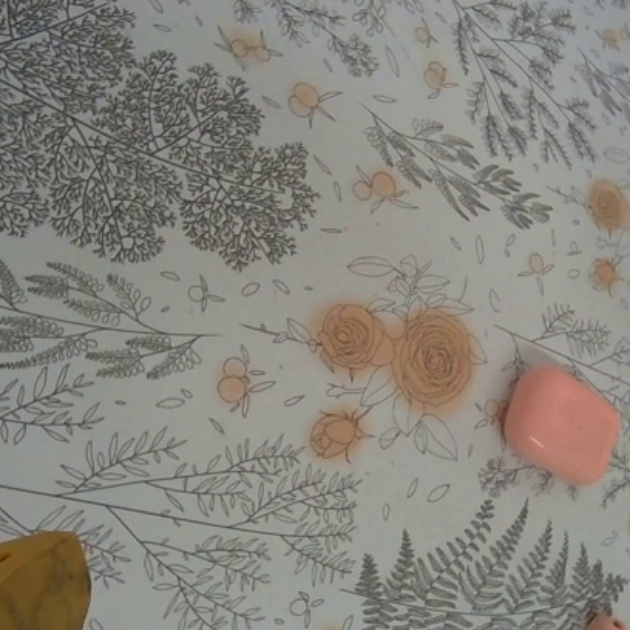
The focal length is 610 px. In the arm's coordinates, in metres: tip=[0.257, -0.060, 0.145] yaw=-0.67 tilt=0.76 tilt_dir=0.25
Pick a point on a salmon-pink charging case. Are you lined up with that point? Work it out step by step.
Salmon-pink charging case: pixel (562, 426)
Going straight down, the gripper lands at: (184, 485)
Error right in the picture ~ 0.161 m
Error up in the picture ~ 0.017 m
Picture right, in the arm's axes = (cos(yaw), sin(yaw)) = (cos(-0.67), sin(-0.67)) = (0.784, -0.621)
Picture up, in the arm's axes = (-sin(yaw), cos(yaw)) = (0.621, 0.784)
Move = error right * picture right + error up * picture up = 0.161 * (0.784, -0.621) + 0.017 * (0.621, 0.784) = (0.137, -0.087) m
Target = tip + move = (0.257, -0.060) + (0.137, -0.087) = (0.394, -0.147) m
Length of the move = sqrt(0.137**2 + (-0.087)**2) = 0.162 m
Lined up (within 0.02 m)? 0.162 >= 0.02, so no
